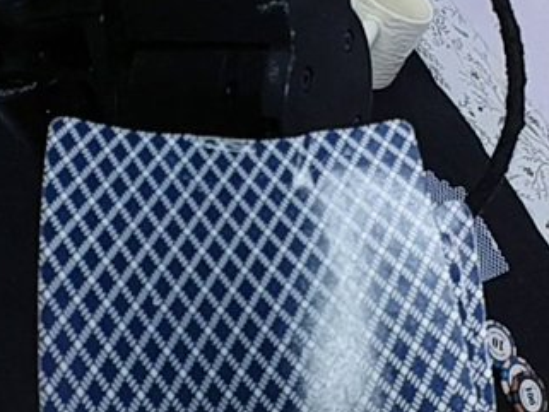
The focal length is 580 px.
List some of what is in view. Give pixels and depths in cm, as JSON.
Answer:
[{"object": "blue diamond-backed deck", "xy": [272, 397], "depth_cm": 7.1}]

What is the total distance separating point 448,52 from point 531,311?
341mm

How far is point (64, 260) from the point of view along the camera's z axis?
0.238 feet

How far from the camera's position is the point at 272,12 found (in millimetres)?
125

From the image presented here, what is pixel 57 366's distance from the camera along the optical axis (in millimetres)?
66

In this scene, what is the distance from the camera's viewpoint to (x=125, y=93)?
0.499 ft

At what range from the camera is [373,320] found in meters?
0.078

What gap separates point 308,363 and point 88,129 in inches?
1.81

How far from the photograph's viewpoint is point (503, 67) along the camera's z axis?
703mm

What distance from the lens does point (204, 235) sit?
7.9 cm

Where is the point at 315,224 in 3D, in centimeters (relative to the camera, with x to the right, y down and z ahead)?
(0.6, 0.3, 8.2)

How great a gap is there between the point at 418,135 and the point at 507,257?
0.444 feet

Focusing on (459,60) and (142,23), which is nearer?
(142,23)

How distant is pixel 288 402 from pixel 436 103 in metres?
0.535

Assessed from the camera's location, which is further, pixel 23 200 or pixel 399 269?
pixel 23 200

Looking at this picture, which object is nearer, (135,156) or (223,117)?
(135,156)

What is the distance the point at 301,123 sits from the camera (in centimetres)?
13.5

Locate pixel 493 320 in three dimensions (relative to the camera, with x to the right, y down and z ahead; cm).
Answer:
(16.9, 8.7, 42.2)
